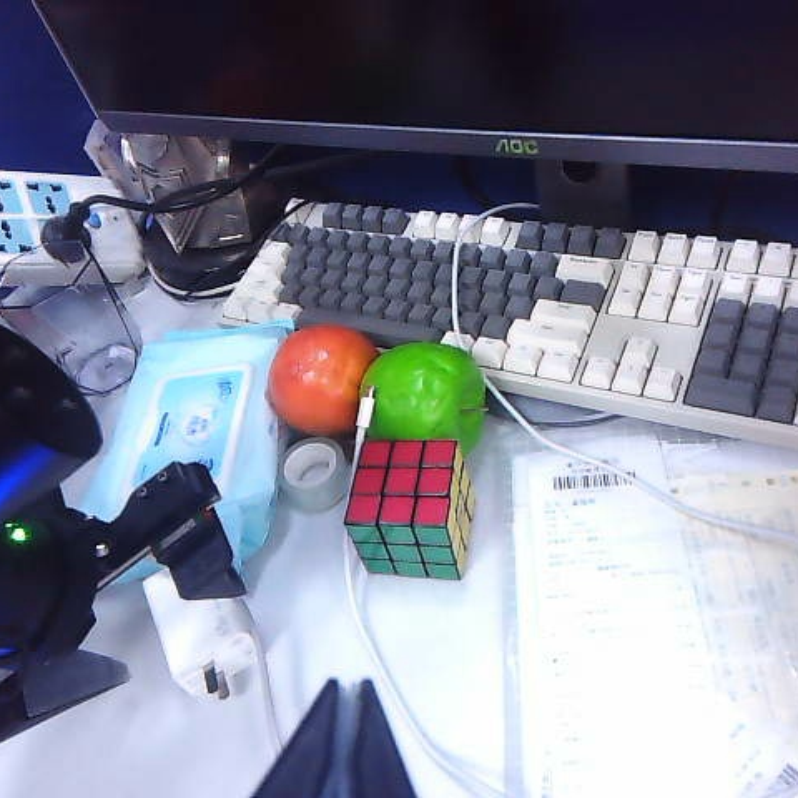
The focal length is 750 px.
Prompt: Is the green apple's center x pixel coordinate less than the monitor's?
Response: Yes

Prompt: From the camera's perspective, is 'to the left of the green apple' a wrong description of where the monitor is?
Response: Yes

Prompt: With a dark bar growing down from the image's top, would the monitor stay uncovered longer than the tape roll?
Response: No

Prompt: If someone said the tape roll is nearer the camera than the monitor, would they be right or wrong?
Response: Wrong

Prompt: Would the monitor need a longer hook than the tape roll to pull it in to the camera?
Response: No

